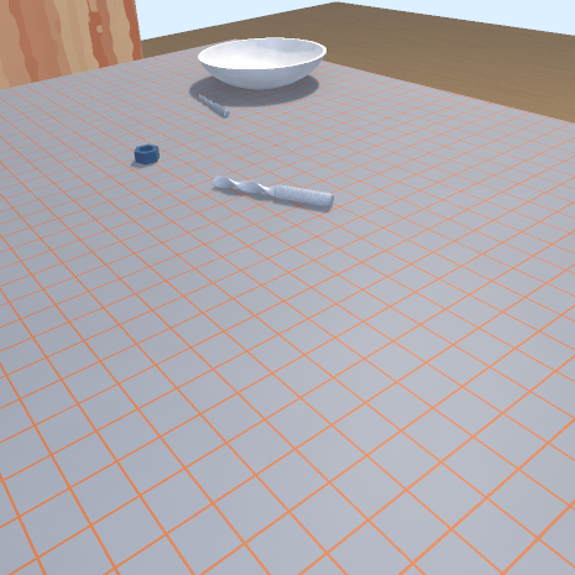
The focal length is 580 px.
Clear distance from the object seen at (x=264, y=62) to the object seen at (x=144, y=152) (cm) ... 13.8
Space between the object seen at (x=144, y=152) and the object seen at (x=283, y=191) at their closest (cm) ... 6.2
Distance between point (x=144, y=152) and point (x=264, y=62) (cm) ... 25.4
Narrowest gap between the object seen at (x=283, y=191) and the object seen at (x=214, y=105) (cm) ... 13.2
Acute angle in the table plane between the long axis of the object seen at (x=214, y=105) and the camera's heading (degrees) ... 29
